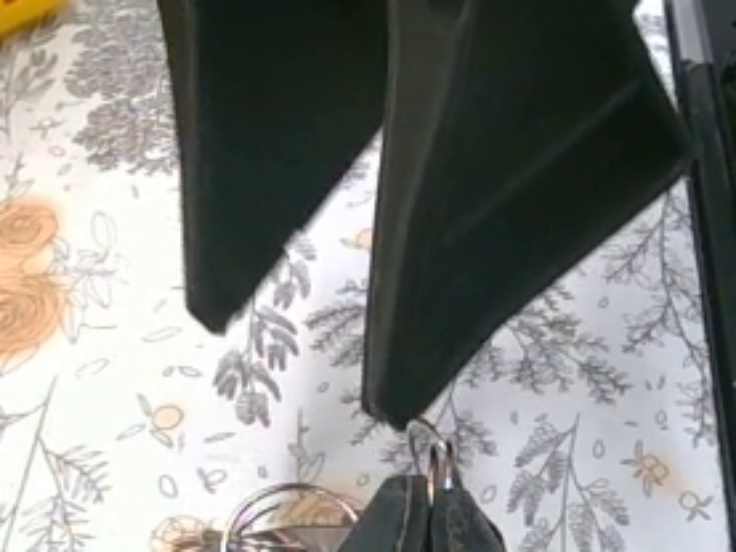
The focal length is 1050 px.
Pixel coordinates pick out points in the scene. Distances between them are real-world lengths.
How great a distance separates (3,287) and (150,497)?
0.106 meters

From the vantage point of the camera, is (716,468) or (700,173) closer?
(716,468)

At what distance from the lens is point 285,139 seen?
0.252 meters

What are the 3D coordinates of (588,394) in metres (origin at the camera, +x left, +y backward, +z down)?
(-0.069, -0.319, 0.037)

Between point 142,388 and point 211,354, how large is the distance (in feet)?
0.080

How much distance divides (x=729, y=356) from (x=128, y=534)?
0.193 meters

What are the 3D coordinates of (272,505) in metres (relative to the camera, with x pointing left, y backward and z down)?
(0.027, -0.296, 0.066)

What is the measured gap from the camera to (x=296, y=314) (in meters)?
0.350

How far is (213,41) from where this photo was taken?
0.767 ft

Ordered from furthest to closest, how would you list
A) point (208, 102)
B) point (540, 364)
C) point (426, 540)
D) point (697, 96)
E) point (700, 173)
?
point (697, 96)
point (700, 173)
point (540, 364)
point (208, 102)
point (426, 540)

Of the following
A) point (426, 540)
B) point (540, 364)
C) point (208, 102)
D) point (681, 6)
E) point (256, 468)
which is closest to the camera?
point (426, 540)

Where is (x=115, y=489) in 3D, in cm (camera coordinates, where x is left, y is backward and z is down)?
(7.3, -30.3, 6.2)

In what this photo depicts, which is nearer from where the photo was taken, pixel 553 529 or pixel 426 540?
pixel 426 540

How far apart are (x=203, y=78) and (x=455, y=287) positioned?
7.9 cm

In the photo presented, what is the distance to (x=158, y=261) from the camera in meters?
0.371

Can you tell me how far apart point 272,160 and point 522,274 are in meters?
0.076

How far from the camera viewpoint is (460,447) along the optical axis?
1.009 ft

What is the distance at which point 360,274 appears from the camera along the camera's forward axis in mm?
361

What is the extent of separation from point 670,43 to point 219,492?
0.290m

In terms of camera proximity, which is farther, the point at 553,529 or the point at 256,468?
the point at 256,468

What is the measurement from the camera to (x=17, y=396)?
330 millimetres

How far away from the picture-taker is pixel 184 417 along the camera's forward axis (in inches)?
12.63

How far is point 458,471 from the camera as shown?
29.8 cm
